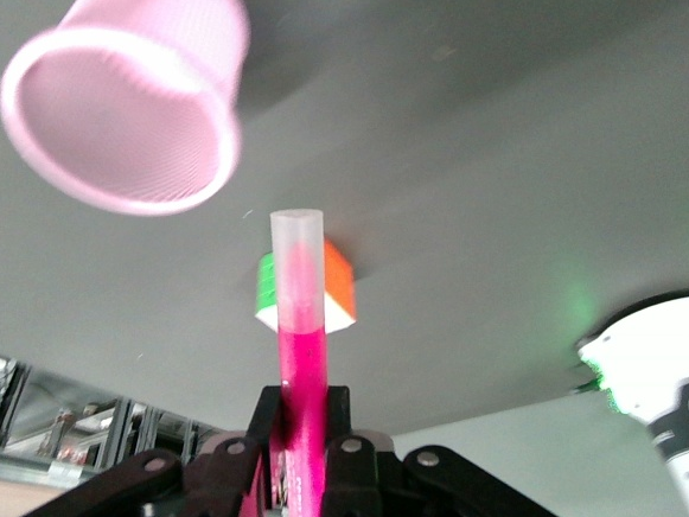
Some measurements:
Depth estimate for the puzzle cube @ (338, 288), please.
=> 15.0 in.
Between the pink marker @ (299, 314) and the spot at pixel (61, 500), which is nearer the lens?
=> The spot at pixel (61, 500).
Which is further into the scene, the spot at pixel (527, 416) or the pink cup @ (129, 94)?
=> The spot at pixel (527, 416).
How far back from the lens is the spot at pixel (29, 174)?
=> 12.7 in.
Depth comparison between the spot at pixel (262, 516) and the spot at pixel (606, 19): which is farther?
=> The spot at pixel (606, 19).
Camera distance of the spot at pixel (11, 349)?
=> 20.4 in.
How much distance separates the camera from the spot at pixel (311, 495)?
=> 5.9 in.
